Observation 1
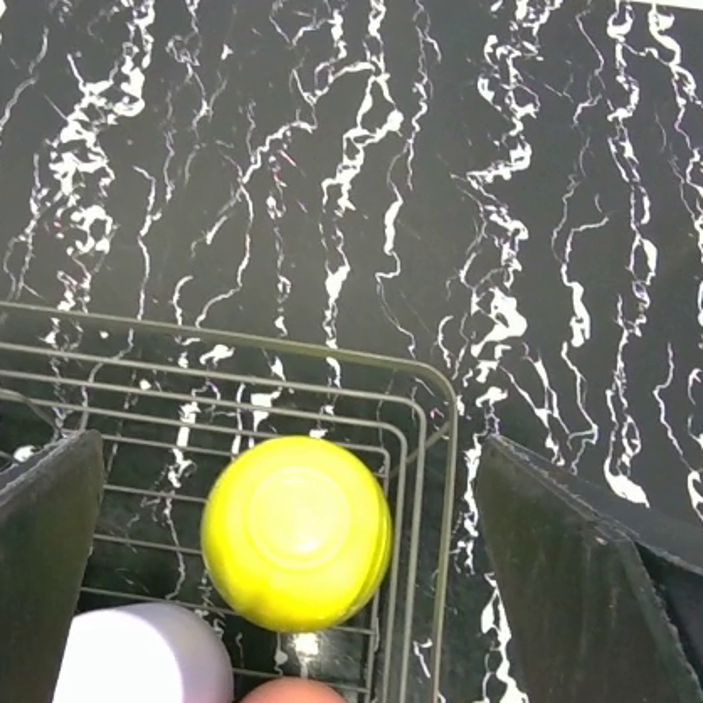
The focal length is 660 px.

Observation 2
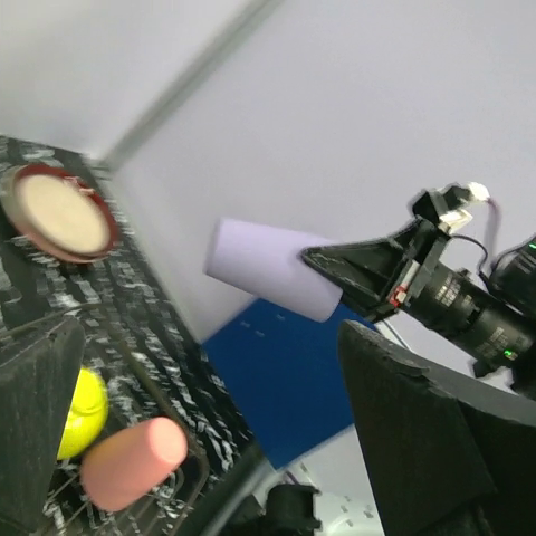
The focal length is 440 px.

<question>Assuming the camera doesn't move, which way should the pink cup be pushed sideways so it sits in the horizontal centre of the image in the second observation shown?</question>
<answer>Right</answer>
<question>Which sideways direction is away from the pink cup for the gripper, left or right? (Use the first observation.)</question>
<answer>Right</answer>
